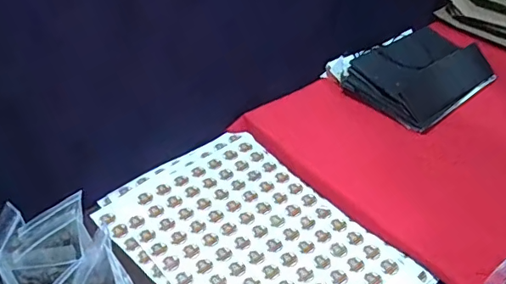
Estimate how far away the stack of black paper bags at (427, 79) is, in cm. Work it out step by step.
Edge pixels: (382, 113), (475, 44)
True size ≈ 26.3 cm
Apparent size = √((475 - 382)² + (113 - 44)²) = 116 px
Focal length ≈ 490 px
Depth = focal length × true size / apparent size = 490 × 26.3 / 116 = 111.1 cm
